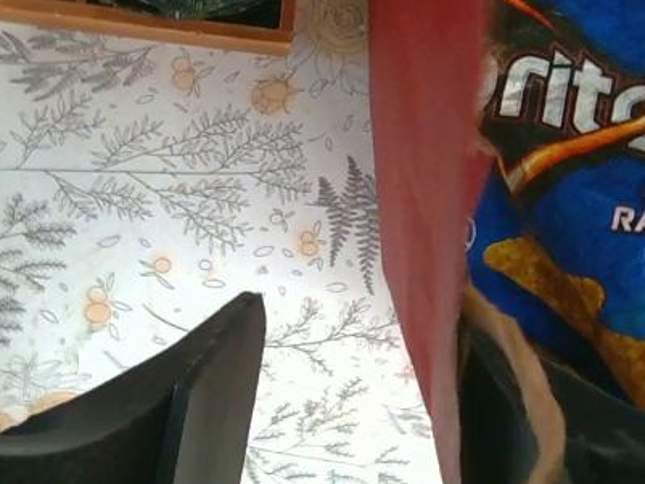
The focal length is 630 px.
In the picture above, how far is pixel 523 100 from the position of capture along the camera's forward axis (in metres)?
0.208

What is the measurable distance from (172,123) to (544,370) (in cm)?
26.8

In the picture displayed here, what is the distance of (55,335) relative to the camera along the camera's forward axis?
0.339m

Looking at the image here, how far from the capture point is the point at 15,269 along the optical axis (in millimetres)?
331

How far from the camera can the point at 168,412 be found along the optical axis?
3.27 inches

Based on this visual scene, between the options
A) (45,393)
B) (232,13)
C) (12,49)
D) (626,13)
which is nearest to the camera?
(626,13)

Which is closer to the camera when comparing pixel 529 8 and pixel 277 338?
pixel 529 8

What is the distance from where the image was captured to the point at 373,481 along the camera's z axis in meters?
0.371

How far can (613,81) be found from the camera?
0.200 meters

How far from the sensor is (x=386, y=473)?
1.218 ft

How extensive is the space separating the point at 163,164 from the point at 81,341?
0.104m

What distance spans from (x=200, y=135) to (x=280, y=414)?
0.160 metres

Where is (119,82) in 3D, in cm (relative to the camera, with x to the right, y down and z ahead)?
(-10.1, -8.0, 31.9)

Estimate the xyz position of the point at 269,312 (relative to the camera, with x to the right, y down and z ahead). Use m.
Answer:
(-0.029, 0.039, 0.347)

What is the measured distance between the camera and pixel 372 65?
0.306 m

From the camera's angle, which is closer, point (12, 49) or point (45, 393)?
point (12, 49)

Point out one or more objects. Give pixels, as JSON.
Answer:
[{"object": "red wall", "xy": [419, 156]}]

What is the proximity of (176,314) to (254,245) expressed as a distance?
0.056m
